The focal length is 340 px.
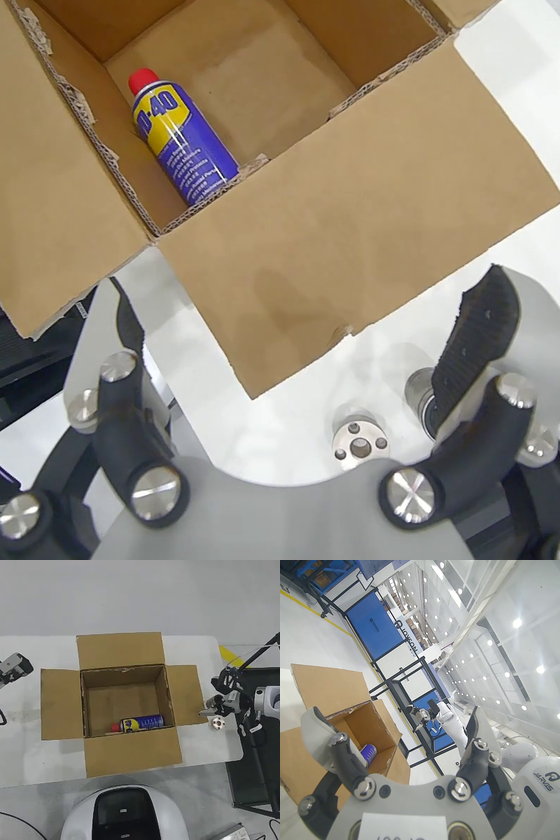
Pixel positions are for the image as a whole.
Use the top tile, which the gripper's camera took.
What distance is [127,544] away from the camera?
0.181 ft

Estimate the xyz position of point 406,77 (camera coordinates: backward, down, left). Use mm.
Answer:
(-195, -124, -77)

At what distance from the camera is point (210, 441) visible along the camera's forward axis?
38.5 cm

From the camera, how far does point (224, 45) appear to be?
0.375 metres

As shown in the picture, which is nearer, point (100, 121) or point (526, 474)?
point (526, 474)

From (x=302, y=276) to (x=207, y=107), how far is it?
28.1 centimetres

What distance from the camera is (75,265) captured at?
0.748ft

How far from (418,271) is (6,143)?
29.5 centimetres

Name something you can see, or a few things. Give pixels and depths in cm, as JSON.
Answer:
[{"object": "spray can", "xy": [179, 145], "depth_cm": 31.6}]

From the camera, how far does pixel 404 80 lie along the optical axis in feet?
0.641

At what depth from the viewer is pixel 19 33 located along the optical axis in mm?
238

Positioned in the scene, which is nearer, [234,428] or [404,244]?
[404,244]

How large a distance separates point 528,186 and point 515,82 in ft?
0.783

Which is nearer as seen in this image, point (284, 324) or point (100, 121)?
point (284, 324)

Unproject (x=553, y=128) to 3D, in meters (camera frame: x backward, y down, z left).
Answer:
(-0.321, -0.160, -0.289)

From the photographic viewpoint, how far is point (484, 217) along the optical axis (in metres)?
0.189

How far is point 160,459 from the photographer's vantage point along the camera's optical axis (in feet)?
0.219

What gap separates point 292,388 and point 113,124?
30.5cm
